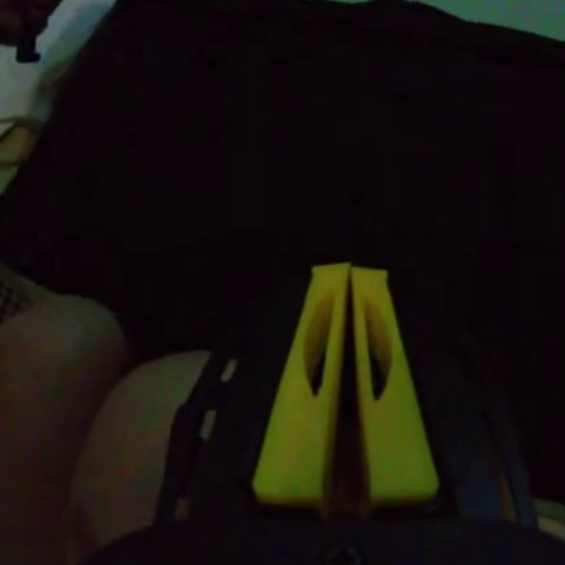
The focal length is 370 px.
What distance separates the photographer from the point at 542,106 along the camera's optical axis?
0.278 meters

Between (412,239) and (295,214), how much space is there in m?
0.105

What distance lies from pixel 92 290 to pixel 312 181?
0.265m

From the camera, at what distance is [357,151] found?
1.060 feet

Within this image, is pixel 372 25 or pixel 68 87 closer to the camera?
pixel 372 25

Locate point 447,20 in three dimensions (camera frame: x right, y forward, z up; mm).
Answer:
(178, 336, 310)

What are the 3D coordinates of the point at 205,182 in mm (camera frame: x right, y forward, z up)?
(-80, 366, 100)

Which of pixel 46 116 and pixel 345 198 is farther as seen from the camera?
pixel 46 116

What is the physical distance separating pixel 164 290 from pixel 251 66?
27.7 centimetres

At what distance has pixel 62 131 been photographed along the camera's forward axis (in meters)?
0.484

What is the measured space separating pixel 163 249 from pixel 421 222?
246 millimetres

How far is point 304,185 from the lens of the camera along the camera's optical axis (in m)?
0.330

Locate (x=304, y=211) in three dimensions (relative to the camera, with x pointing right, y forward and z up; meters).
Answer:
(0.019, 0.321, 0.062)

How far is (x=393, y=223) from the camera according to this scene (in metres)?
0.292

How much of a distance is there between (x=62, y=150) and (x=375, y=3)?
1.527 feet

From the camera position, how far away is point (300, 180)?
0.333 metres

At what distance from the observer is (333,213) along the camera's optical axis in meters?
0.312

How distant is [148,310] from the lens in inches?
14.06

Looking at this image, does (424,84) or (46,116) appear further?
(46,116)

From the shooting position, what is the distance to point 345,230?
0.304 meters

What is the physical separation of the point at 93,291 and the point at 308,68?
33.9 cm
